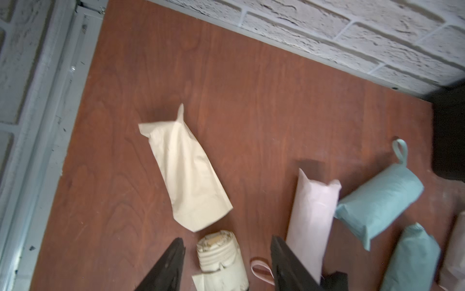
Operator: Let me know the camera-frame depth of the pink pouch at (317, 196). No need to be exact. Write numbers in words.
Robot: Twenty-six centimetres
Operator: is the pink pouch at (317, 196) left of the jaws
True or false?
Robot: False
